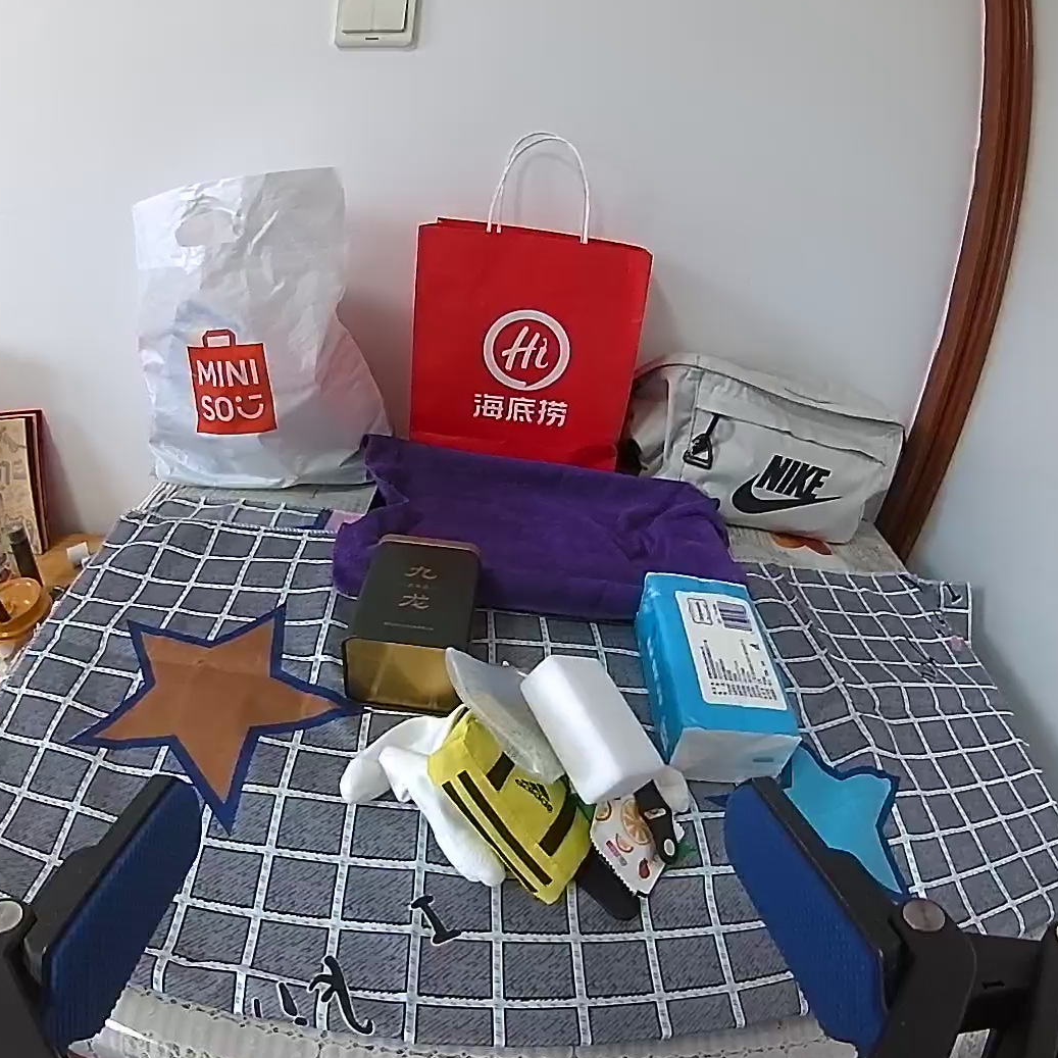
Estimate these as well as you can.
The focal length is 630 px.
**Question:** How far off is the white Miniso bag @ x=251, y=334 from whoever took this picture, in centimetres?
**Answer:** 49 cm

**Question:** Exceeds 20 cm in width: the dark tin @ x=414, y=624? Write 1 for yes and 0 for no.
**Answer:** 0

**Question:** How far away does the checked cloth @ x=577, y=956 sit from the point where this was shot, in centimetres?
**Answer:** 29 cm

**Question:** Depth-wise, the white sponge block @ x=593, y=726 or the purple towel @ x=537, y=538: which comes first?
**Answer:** The white sponge block

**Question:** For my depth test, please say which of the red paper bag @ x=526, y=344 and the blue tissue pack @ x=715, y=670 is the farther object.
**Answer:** The red paper bag

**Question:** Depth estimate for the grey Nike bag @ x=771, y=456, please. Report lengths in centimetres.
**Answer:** 62 cm

